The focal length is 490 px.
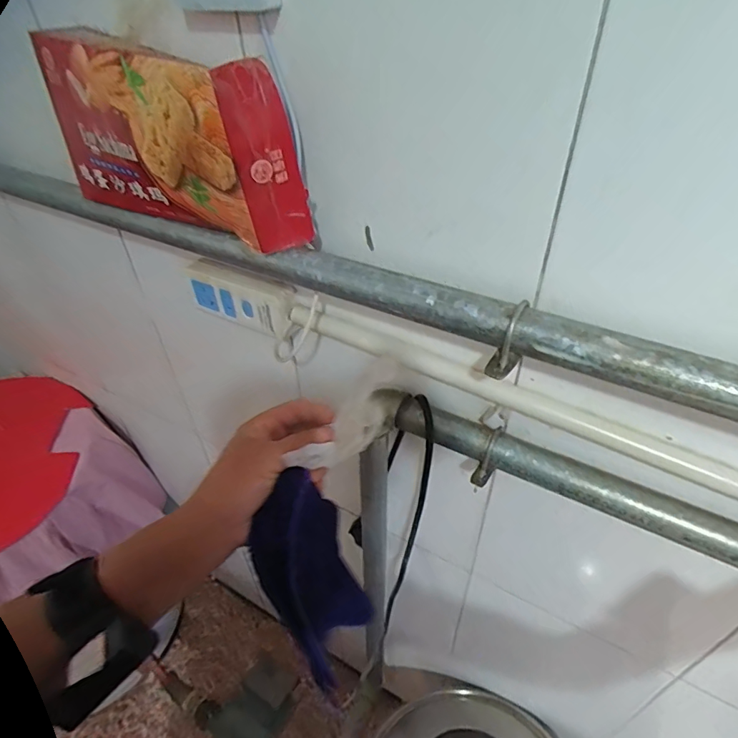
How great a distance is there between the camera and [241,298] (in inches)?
20.02

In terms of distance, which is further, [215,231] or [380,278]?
[215,231]

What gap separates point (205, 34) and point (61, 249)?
1.785 feet

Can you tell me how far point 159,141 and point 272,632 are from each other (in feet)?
4.102

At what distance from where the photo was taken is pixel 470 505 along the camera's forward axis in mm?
616

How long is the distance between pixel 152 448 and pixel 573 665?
2.722ft

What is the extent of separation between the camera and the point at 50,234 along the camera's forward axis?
28.82 inches

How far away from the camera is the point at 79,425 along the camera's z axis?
3.220 ft

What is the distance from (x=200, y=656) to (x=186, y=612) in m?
0.119

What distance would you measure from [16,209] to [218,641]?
1.101m

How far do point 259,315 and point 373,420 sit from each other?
8.25 inches

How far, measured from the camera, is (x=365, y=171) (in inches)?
24.88

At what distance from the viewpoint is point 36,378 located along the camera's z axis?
1.063 m

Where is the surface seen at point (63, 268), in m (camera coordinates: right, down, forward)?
(-0.508, -0.167, 0.808)

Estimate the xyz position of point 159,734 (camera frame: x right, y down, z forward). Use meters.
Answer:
(-0.489, 0.852, 1.133)

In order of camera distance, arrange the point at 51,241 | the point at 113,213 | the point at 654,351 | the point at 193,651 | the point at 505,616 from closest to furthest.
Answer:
the point at 654,351 < the point at 113,213 < the point at 505,616 < the point at 51,241 < the point at 193,651

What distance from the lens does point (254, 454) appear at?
1.129 feet

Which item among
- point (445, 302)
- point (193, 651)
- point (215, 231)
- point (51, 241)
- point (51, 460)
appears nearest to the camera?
point (445, 302)

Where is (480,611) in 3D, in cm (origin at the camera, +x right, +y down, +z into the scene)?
(16.2, 35.1, 70.4)

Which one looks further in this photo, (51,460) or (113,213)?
(51,460)

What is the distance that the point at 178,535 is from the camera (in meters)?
0.333

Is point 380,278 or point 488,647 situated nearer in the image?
point 380,278

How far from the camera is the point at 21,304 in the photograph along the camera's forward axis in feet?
3.006
